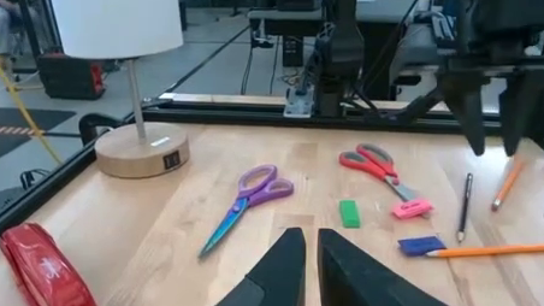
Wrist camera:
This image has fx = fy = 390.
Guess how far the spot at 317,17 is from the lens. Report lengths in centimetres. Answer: 112.4 cm
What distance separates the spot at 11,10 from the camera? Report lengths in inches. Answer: 153.9 in
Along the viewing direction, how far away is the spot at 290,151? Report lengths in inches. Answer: 25.1 in
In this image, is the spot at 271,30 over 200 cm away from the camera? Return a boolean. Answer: false
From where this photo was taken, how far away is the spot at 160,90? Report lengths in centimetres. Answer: 377.9 cm
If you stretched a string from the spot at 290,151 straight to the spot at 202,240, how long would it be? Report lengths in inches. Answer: 10.0 in
